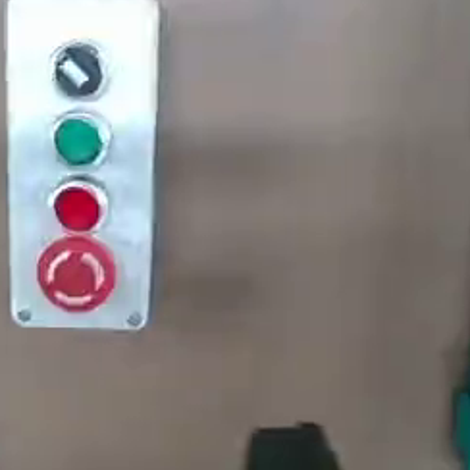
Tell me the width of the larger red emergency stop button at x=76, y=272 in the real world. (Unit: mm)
roughly 38mm
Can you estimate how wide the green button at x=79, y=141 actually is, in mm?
roughly 23mm
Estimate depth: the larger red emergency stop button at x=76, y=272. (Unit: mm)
roughly 367mm
